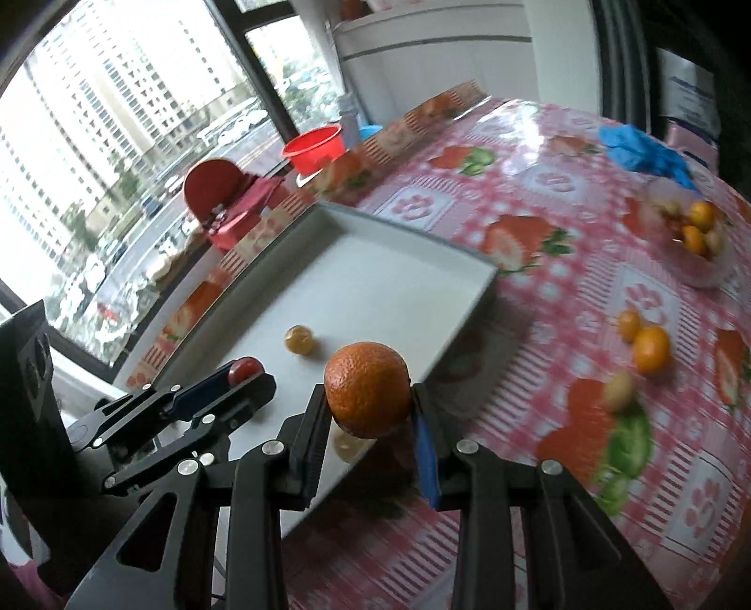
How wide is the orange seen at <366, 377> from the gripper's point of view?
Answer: 1.2 inches
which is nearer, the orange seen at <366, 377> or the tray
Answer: The orange
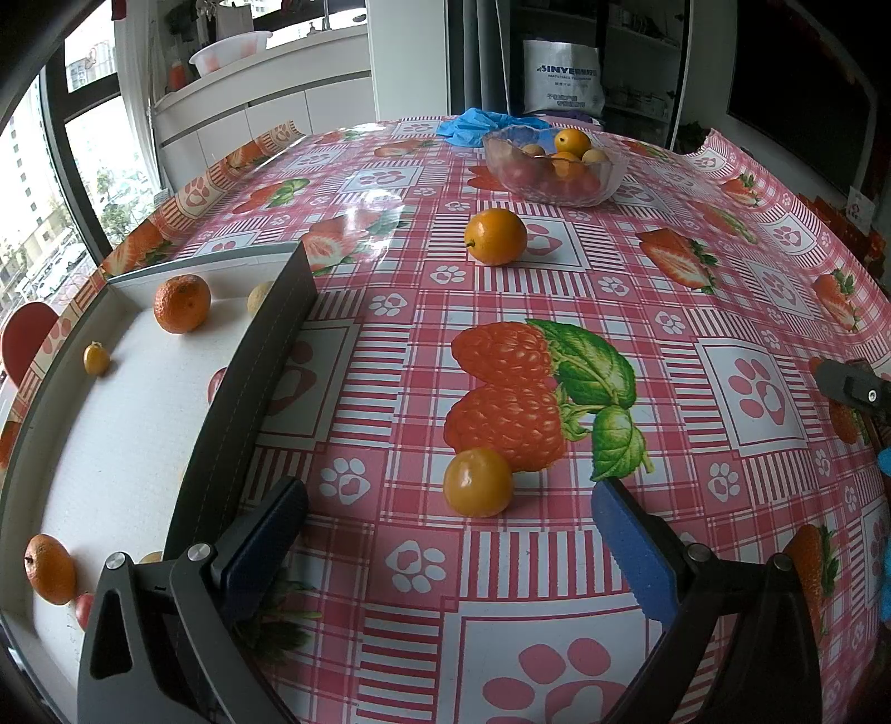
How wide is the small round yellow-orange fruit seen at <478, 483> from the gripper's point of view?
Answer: 0.8 inches
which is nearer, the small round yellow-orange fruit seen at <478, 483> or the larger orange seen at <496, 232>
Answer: The small round yellow-orange fruit
